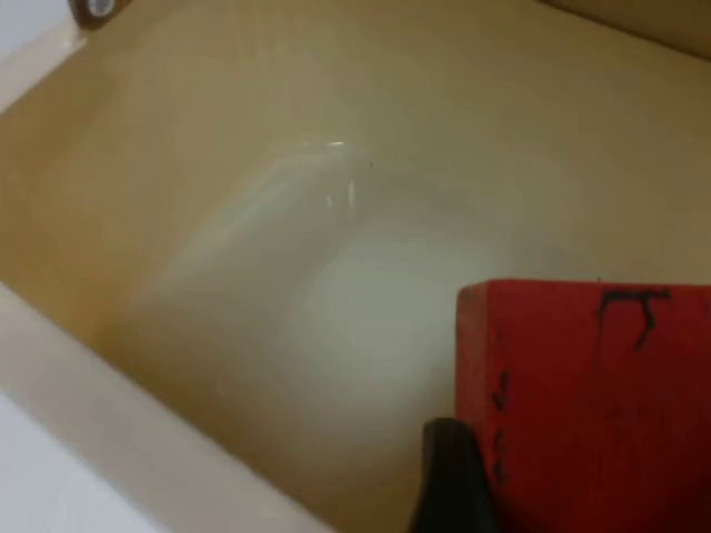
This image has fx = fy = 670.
Query: Distance of the box located at (279, 221) from the lens? Give it in centimeters.
Result: Looks like 37.8 cm.
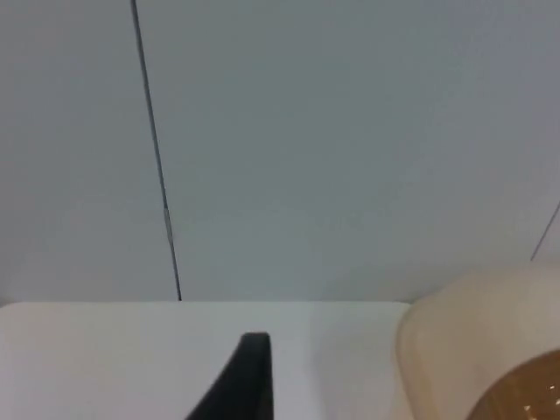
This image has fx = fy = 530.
Query: Distance of the amber lid located at (525, 395) from the lens? Give it in centimeters.
Result: Looks like 32.2 cm.
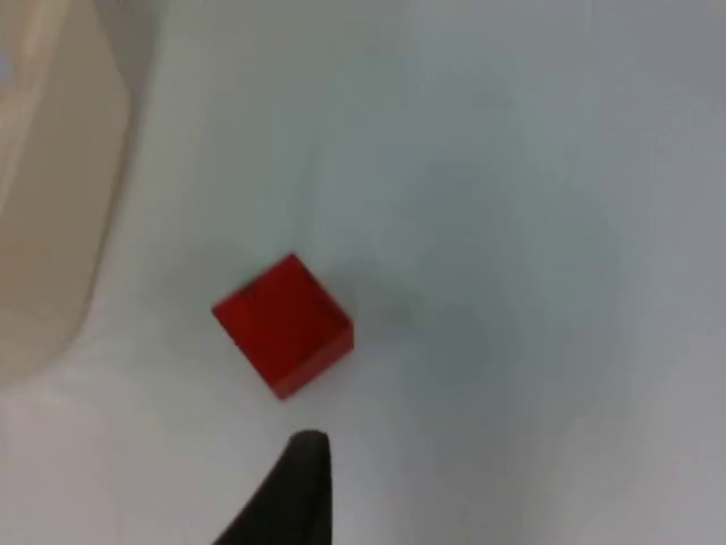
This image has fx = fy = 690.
Query: Distance of the red block located at (284, 326) from the lens? Give it in centimeters.
Result: Looks like 32.3 cm.
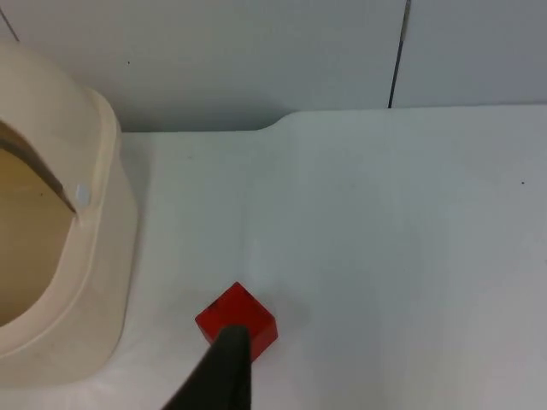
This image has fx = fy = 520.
Query: Distance of the red block located at (249, 317) from the lens? Give it in centimeters.
Result: Looks like 44.1 cm.
